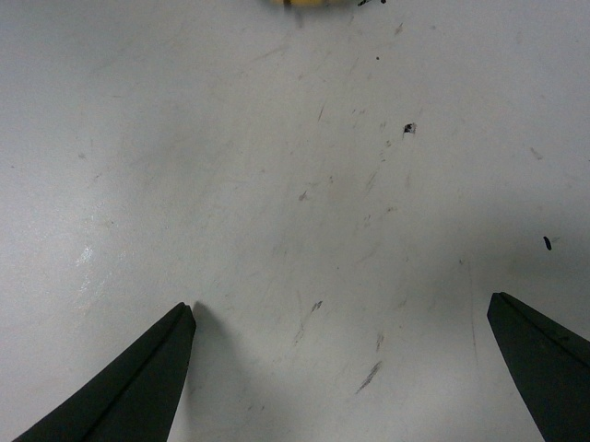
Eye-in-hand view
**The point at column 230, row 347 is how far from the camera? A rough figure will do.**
10 cm.

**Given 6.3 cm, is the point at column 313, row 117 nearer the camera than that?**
Nope.

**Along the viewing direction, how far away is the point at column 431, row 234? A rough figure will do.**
11 cm.

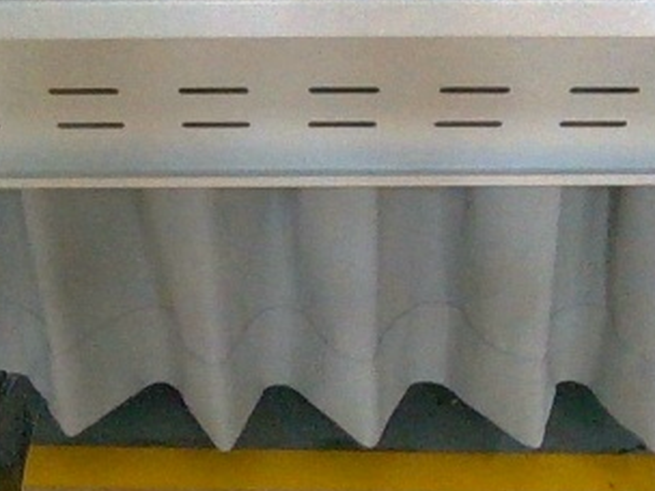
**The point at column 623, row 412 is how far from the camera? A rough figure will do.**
79 cm.

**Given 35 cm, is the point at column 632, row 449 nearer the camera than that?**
Nope.

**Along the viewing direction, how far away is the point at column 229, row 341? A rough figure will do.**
77 cm.

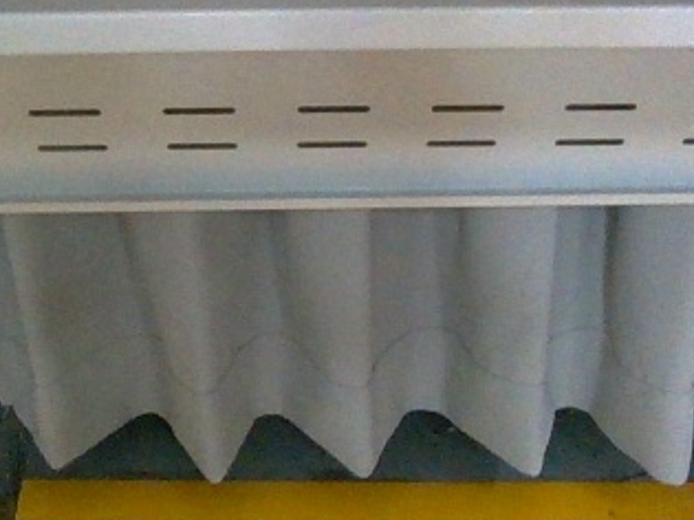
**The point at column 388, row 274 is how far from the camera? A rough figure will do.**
76 cm.

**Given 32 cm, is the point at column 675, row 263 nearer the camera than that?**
Nope.

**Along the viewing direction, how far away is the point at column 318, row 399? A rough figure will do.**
78 cm.

